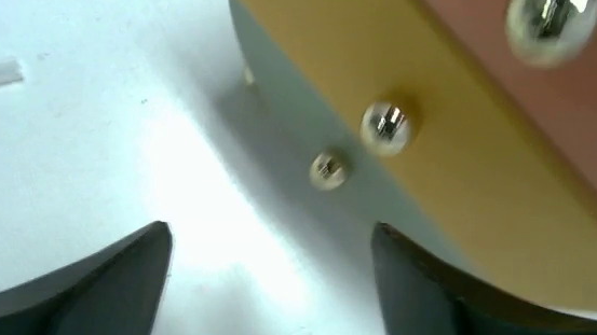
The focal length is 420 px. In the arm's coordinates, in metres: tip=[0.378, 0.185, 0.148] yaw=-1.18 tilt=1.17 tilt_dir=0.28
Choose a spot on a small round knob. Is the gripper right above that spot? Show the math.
Small round knob: at (385, 126)
Spot straight below the gripper: (224, 262)
Error right in the picture ≈ 0.041 m
Error up in the picture ≈ 0.042 m
Picture right, in the arm's axes = (cos(yaw), sin(yaw)) = (cos(-1.18), sin(-1.18)) = (0.381, -0.925)
Picture up, in the arm's axes = (-sin(yaw), cos(yaw)) = (0.925, 0.381)
Move = error right * picture right + error up * picture up = 0.041 * (0.381, -0.925) + 0.042 * (0.925, 0.381) = (0.054, -0.022) m
New position = tip + move = (0.378, 0.185) + (0.054, -0.022) = (0.432, 0.163) m
Length of the move = sqrt(0.054^2 + (-0.022)^2) = 0.058 m
Lined up (within 0.02 m)? 0.058 >= 0.02, so no
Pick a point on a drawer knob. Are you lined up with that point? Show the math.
Drawer knob: at (327, 169)
Spot straight below the gripper: (224, 262)
Error right in the picture ≈ 0.048 m
Error up in the picture ≈ 0.048 m
Picture right, in the arm's axes = (cos(yaw), sin(yaw)) = (cos(-1.18), sin(-1.18)) = (0.381, -0.925)
Picture up, in the arm's axes = (-sin(yaw), cos(yaw)) = (0.925, 0.381)
Move = error right * picture right + error up * picture up = 0.048 * (0.381, -0.925) + 0.048 * (0.925, 0.381) = (0.063, -0.026) m
New position = tip + move = (0.378, 0.185) + (0.063, -0.026) = (0.441, 0.159) m
Length of the move = sqrt(0.063^2 + (-0.026)^2) = 0.068 m
Lined up (within 0.02 m)? 0.068 >= 0.02, so no
